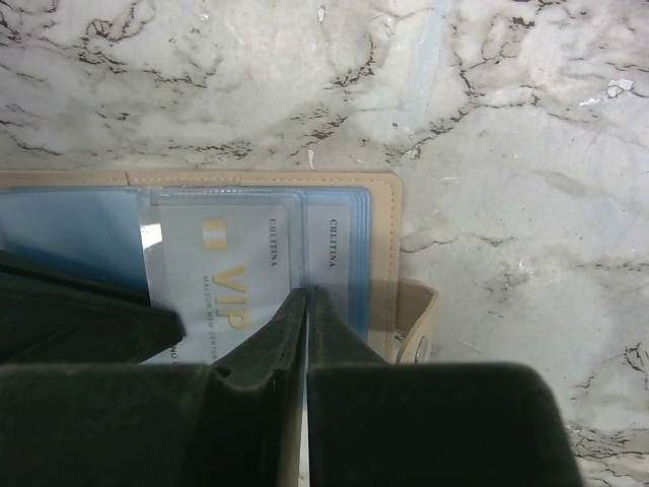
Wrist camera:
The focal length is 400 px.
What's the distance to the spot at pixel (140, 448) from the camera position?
about 3.0 cm
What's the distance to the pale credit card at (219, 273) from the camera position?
about 15.4 cm
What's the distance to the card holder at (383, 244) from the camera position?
about 14.7 cm
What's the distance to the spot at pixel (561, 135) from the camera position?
about 13.3 cm
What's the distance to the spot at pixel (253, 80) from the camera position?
about 13.7 cm
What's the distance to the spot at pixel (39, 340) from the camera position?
about 12.8 cm
